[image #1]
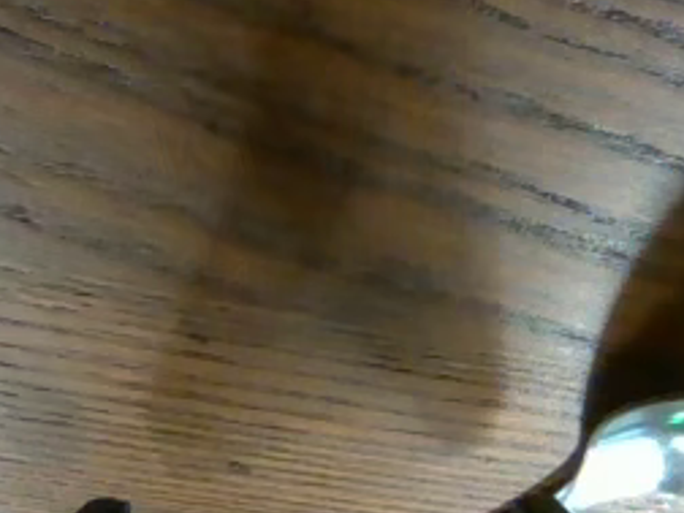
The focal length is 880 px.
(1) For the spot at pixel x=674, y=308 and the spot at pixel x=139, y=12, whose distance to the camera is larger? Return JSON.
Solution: {"estimate": "spot at pixel x=674, y=308"}
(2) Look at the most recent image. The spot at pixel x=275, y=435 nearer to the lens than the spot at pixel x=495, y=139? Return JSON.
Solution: {"estimate": false}
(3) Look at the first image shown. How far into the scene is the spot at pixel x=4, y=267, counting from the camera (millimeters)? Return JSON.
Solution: {"estimate_mm": 84}
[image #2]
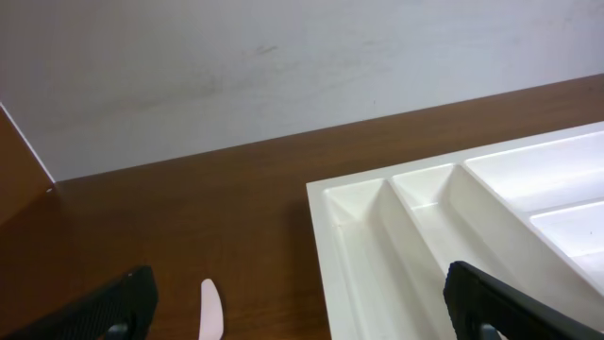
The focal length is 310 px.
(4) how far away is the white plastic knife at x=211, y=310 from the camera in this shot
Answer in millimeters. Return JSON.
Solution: {"estimate_mm": 293}
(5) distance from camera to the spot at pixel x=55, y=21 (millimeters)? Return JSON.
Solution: {"estimate_mm": 511}
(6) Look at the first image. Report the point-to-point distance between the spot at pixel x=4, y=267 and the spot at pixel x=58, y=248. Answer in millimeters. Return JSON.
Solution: {"estimate_mm": 6}
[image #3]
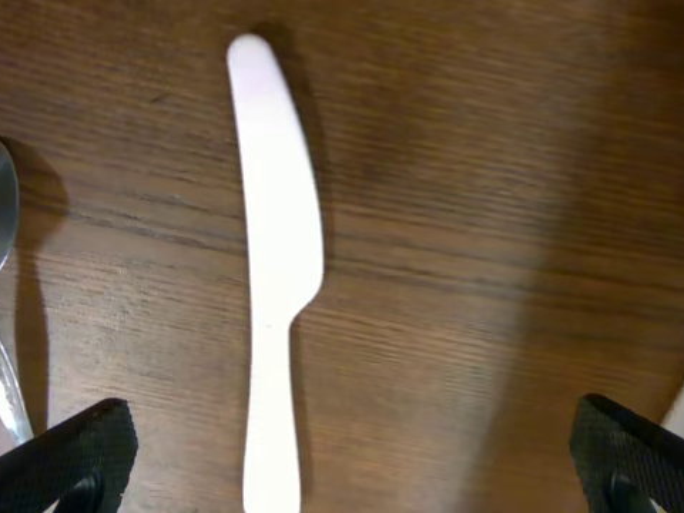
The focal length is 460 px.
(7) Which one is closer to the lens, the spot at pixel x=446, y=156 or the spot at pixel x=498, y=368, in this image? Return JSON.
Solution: {"estimate": "spot at pixel x=446, y=156"}
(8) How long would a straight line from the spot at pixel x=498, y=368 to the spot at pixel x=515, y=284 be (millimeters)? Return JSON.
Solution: {"estimate_mm": 31}
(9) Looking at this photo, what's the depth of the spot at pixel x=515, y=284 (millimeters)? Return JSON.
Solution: {"estimate_mm": 138}
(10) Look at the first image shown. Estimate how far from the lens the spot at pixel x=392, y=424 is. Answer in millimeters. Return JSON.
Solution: {"estimate_mm": 98}
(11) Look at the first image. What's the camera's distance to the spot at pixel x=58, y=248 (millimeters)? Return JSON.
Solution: {"estimate_mm": 82}
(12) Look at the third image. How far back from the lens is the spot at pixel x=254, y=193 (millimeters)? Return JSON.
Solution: {"estimate_mm": 133}
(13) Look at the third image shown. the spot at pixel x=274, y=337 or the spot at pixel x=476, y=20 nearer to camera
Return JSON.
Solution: {"estimate": "spot at pixel x=476, y=20"}
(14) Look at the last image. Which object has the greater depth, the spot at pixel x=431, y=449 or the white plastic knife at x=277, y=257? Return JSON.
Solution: {"estimate": "spot at pixel x=431, y=449"}
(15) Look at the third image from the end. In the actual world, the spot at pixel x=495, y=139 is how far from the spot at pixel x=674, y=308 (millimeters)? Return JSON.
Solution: {"estimate_mm": 28}
